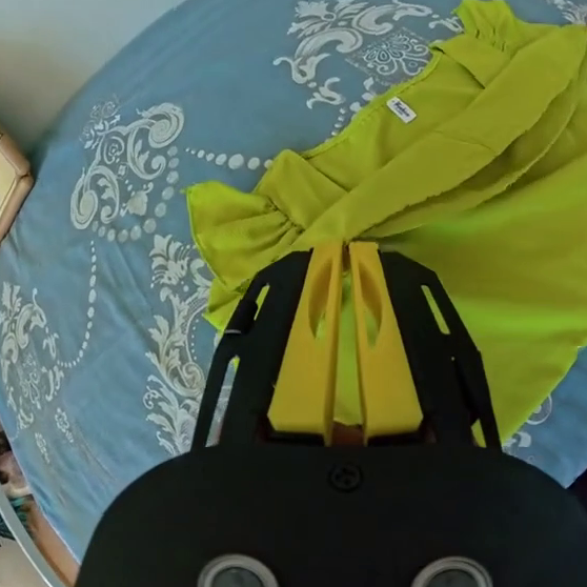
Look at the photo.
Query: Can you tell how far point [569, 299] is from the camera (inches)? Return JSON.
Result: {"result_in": 7.7}
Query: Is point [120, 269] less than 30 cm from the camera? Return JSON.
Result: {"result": false}
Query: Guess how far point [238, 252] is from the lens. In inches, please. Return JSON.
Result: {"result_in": 11.0}
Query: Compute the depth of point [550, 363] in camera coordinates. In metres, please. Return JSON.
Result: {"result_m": 0.201}
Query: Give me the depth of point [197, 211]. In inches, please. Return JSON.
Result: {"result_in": 11.2}
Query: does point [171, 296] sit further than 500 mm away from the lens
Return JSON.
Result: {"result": false}
